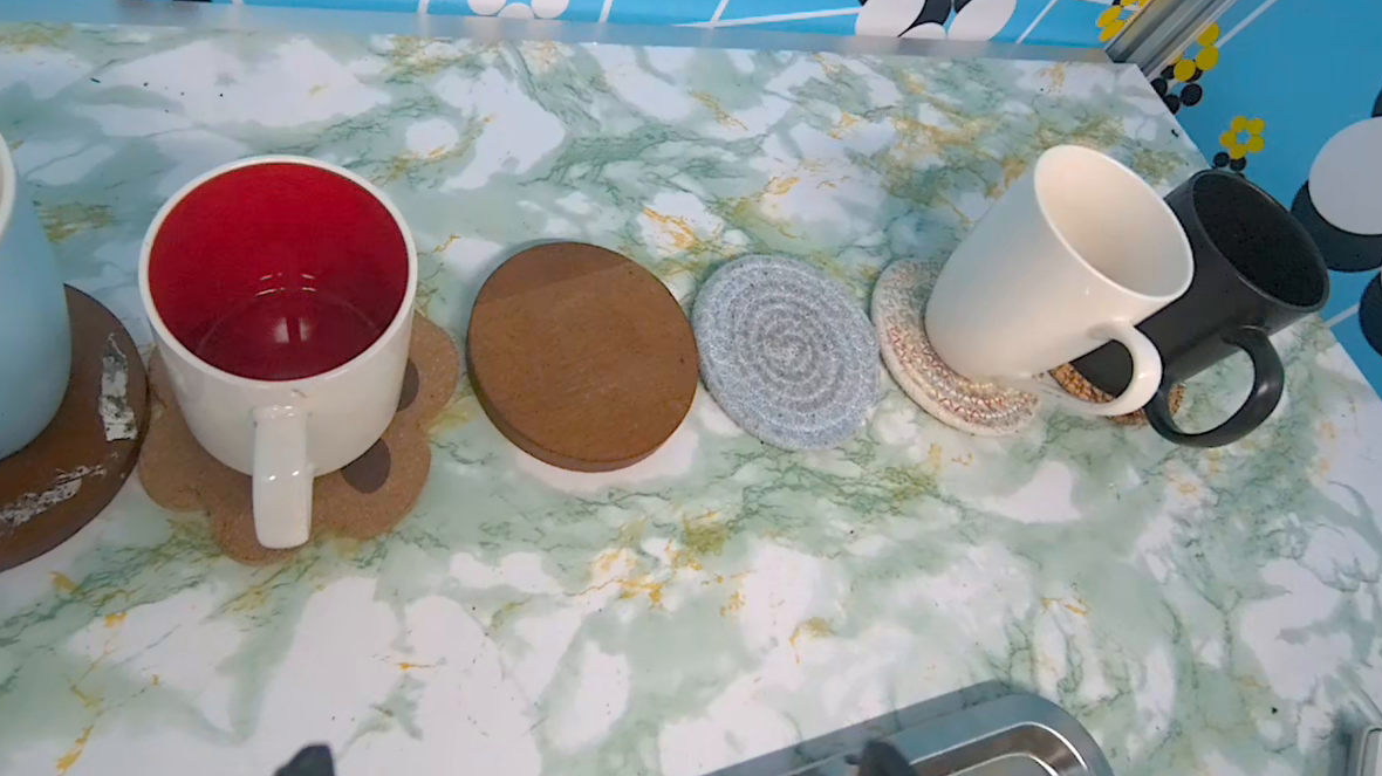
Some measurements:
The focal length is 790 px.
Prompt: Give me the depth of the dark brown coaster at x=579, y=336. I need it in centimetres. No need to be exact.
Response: 37 centimetres.

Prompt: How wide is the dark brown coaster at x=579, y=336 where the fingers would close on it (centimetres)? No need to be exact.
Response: 11 centimetres.

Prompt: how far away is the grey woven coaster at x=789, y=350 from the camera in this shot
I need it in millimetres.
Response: 405 millimetres.

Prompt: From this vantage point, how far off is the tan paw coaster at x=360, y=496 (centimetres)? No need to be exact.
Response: 31 centimetres.

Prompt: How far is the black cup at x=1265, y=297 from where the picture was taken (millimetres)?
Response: 369 millimetres.

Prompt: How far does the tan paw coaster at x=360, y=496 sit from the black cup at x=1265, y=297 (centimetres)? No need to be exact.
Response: 42 centimetres.

